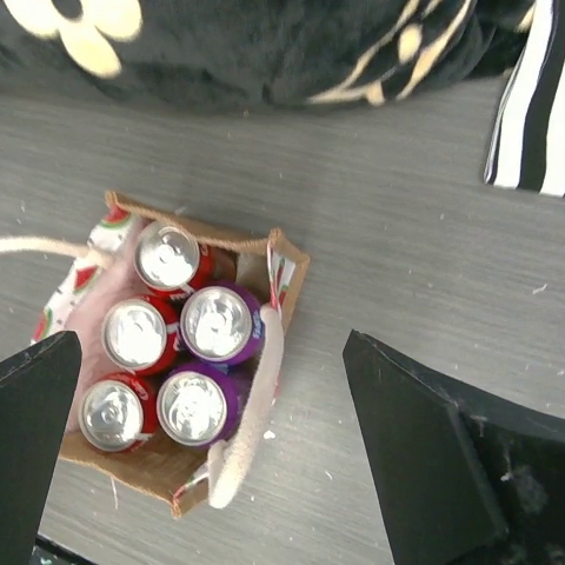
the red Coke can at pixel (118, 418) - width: 60 millimeters
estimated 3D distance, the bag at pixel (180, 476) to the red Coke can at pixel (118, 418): 64 millimeters
